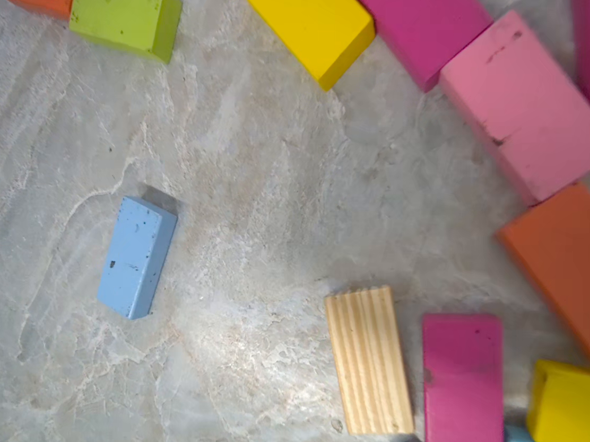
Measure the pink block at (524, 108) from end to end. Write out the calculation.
Real size ≈ 6.1 cm
Opposite edges: (473, 40), (578, 178)
Size in pixels = √((578 - 473)² + (178 - 40)²) = 173 px
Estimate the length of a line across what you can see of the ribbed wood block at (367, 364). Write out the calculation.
Real size ≈ 3.0 cm
Opposite edges: (336, 370), (403, 358)
Size in pixels = √((403 - 336)² + (370 - 358)²) = 68 px
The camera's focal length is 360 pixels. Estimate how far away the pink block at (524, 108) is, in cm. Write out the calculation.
Depth = focal length · real size / size in pixels = 360 · 6.1 / 173 = 12.7 cm
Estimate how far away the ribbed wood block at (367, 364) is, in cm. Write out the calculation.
Depth = focal length · real size / size in pixels = 360 · 3.0 / 68 = 15.9 cm
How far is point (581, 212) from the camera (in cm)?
12.7
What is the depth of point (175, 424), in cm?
21.6
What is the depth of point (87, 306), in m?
0.234
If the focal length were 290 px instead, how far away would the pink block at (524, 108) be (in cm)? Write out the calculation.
Depth = focal length · real size / size in pixels = 290 · 6.1 / 173 = 10.2 cm
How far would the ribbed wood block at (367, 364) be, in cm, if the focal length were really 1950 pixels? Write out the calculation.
Depth = focal length · real size / size in pixels = 1950 · 3.0 / 68 = 86.0 cm
